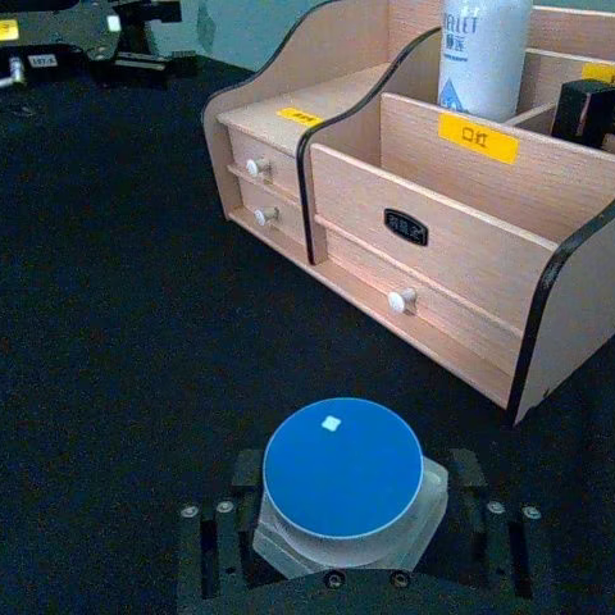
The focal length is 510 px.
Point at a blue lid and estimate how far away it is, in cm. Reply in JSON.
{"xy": [342, 460], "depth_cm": 16.7}
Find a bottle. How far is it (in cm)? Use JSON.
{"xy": [484, 31], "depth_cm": 24.7}
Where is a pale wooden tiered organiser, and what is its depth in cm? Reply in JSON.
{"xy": [538, 255], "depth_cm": 19.9}
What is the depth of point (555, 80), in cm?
27.8
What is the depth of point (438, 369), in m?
0.270
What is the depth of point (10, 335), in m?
0.321
